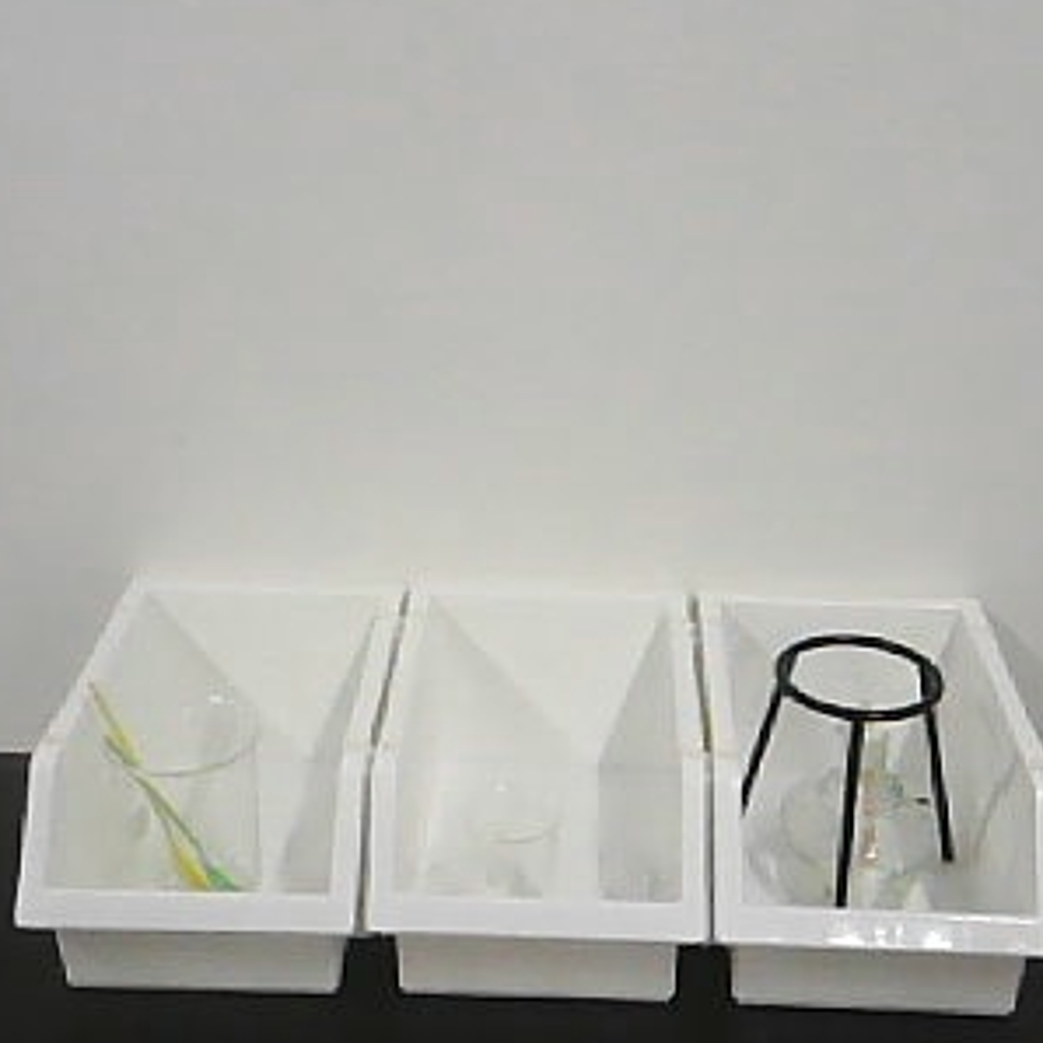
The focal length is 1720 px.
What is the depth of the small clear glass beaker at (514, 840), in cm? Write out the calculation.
Physical size ≈ 5.0 cm
Edges: (467, 840), (561, 840)
Size in pixels = 561 - 467 = 94 px
Distance from the camera = focal length * physical size / size in pixels = 1720 * 5.0 / 94 = 91.5 cm
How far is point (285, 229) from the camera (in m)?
0.883
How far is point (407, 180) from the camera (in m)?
0.871
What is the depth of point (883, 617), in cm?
93.8
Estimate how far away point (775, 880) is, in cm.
89.5
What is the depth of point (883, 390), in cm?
89.8
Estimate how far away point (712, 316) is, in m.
0.890
